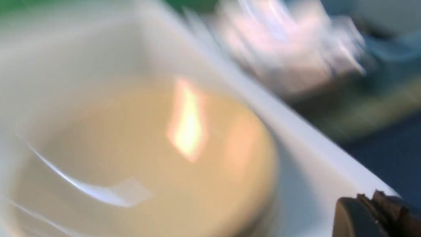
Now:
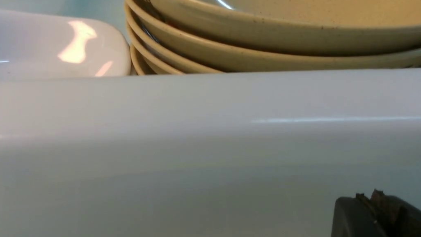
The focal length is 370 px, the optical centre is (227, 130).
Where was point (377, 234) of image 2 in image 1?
on the gripper
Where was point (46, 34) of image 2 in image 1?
out of view
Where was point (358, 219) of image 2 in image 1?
on the gripper
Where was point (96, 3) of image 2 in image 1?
out of view
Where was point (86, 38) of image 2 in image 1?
out of view
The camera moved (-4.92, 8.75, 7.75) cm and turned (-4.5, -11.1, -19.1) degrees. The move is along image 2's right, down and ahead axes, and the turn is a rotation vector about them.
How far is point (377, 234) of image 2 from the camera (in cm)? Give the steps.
In image 1: it moves with the camera, so can't triangulate
Estimated depth ≈ 9.2 cm
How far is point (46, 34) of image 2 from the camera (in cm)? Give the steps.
In image 1: out of view, so can't triangulate
Estimated depth ≈ 27.6 cm
